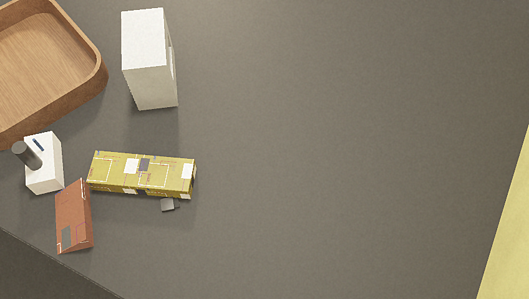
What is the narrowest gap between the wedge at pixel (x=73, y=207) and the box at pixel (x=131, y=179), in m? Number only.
0.004

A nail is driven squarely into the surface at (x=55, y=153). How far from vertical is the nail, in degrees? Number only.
88

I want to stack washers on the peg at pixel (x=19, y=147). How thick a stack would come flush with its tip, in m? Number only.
0.061

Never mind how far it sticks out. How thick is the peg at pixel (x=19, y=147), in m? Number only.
0.024

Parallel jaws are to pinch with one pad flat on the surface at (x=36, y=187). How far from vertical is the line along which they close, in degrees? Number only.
90

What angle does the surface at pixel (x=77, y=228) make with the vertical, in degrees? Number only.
56

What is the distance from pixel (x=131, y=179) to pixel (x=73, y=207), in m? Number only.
0.104

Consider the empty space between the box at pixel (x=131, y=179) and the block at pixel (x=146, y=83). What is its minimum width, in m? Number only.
0.108

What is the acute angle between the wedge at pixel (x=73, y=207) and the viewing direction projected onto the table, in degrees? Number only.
15

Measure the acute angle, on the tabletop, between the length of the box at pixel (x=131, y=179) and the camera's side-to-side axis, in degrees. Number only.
6

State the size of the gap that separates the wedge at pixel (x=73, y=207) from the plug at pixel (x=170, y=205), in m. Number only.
0.118

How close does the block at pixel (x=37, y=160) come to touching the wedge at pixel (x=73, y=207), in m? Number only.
0.007

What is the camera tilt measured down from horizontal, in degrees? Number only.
62

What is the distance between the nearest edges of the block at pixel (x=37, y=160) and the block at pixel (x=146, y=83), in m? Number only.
0.152

